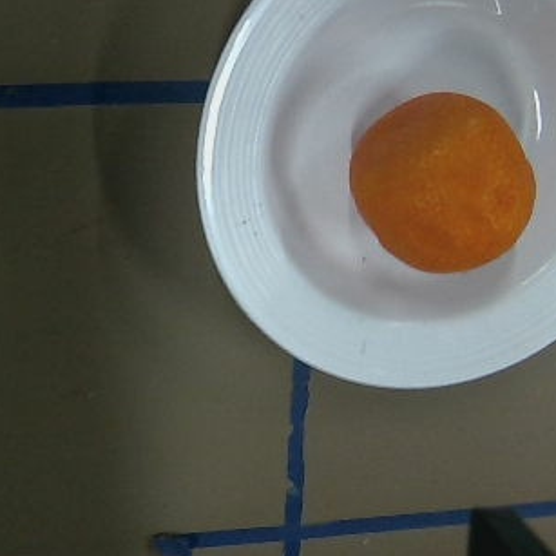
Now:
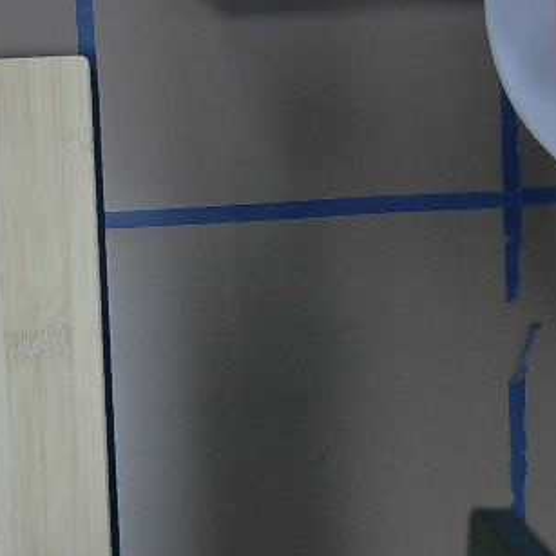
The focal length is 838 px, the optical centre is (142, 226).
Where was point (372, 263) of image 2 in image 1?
[142, 165]
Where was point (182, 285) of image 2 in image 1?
out of view
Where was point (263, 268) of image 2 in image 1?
[2, 169]
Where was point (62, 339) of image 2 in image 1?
out of view
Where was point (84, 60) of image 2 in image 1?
out of view
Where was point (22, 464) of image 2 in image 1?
out of view
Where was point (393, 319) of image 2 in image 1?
[167, 235]
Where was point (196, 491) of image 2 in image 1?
out of view
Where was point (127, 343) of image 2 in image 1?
out of view
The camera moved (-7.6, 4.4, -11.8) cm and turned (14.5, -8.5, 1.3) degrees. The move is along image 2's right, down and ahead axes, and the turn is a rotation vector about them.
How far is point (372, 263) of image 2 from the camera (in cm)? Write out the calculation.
In image 1: (142, 165)
Lens distortion: small
Without the rotation = (142, 165) rotated by (-14.5, 8.5, -1.3) degrees = (270, 378)
Parallax in y = 378 - 263 = 115 px
Pixels from centre = 378 - 226 = 152 px
Depth = (focal length * move down - pixels from centre * move ahead) / parallax = (838 * 4.4 - 152 * (-11.8)) / 115 = (3687.2 - (-1793.6)) / 115 = 5480.8 / 115 = 47.7 cm
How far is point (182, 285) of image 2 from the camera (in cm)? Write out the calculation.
In image 1: out of view, so can't triangulate
Depth ≈ 48.8 cm
